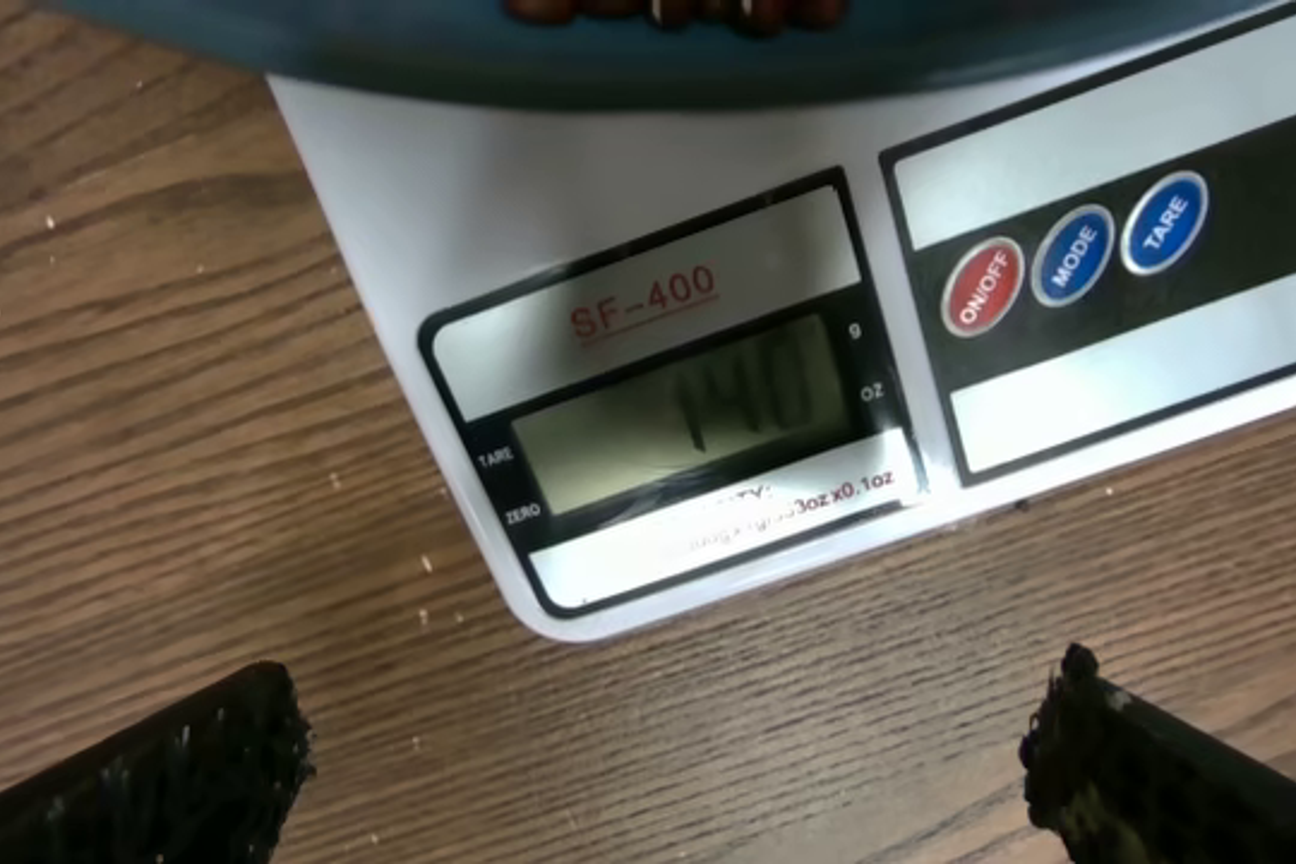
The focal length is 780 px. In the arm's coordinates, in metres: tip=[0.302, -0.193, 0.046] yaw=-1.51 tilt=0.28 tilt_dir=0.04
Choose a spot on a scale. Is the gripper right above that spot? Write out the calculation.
Scale: pixel (706, 411)
Where the gripper would land: (678, 591)
Gap right in the picture ≈ 0.004 m
Gap up in the picture ≈ 0.032 m
Picture right, in the arm's axes = (cos(yaw), sin(yaw)) = (cos(-1.51), sin(-1.51)) = (0.061, -0.998)
Picture up, in the arm's axes = (-sin(yaw), cos(yaw)) = (0.998, 0.061)
Move = gap right × picture right + gap up × picture up = 0.004 × (0.061, -0.998) + 0.032 × (0.998, 0.061) = (0.032, -0.002) m
Goal = tip + move = (0.302, -0.193) + (0.032, -0.002) = (0.334, -0.195) m
Length of the move = √(0.032² + (-0.002)²) = 0.032 m
Lined up (within 0.02 m)? 0.032 ≥ 0.02, so no
